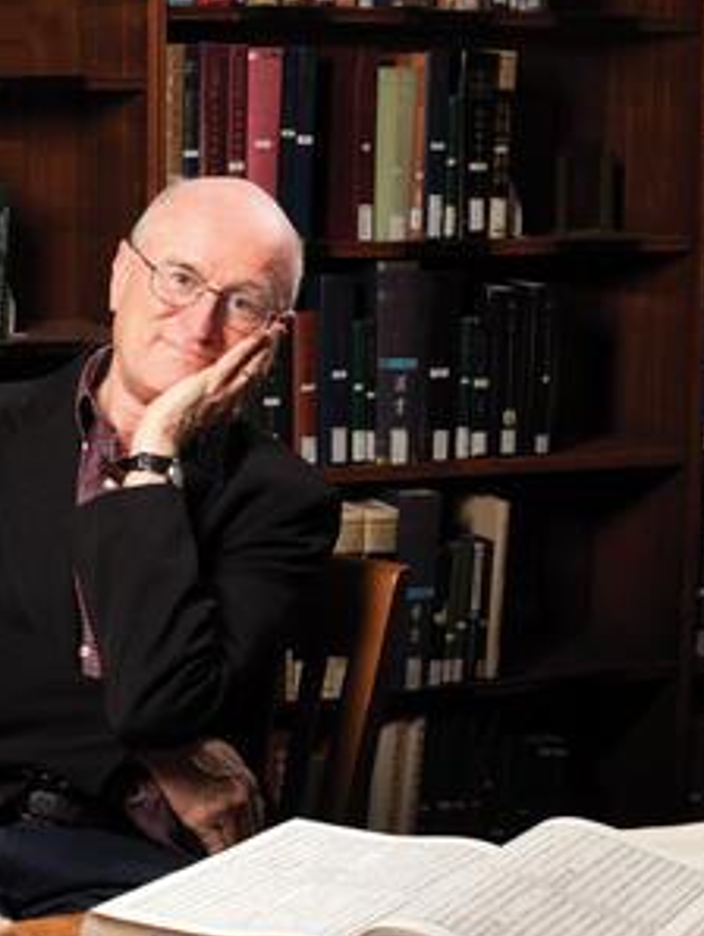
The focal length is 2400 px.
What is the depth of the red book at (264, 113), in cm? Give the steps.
Opposite edges: (265, 46), (261, 187)
Physical span: about 21.0 cm
Apparent span = sqrt((265 - 261)^2 + (187 - 46)^2) = 141 px
Depth = focal length * physical span / apparent span = 2400 * 21.0 / 141 = 357.4 cm
